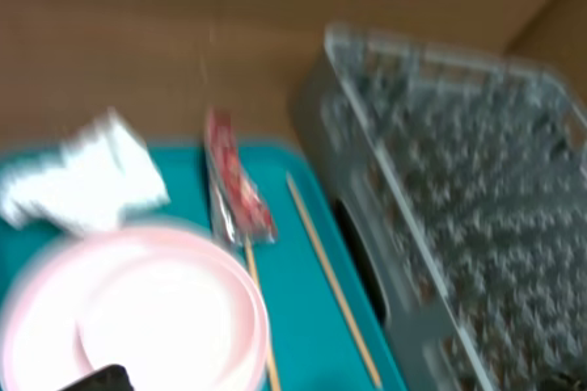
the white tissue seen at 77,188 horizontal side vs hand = left
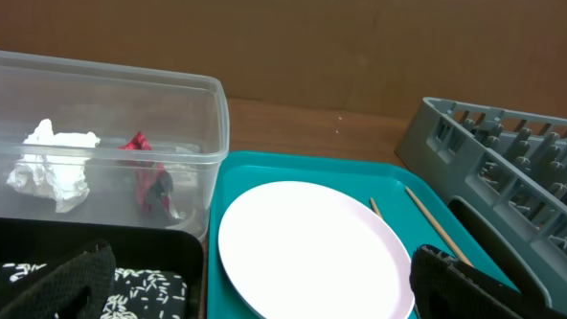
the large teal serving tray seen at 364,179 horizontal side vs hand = right
